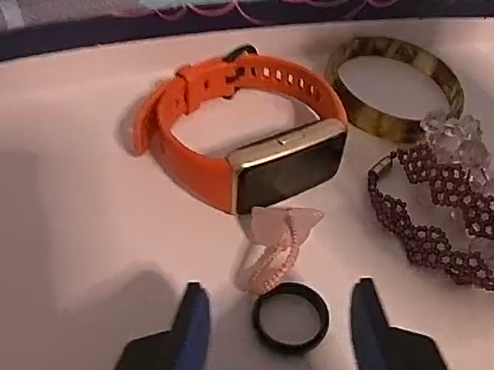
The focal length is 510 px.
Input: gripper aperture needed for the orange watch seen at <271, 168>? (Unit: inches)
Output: ~2.6 inches
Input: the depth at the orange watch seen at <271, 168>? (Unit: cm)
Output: ~15.3 centimetres
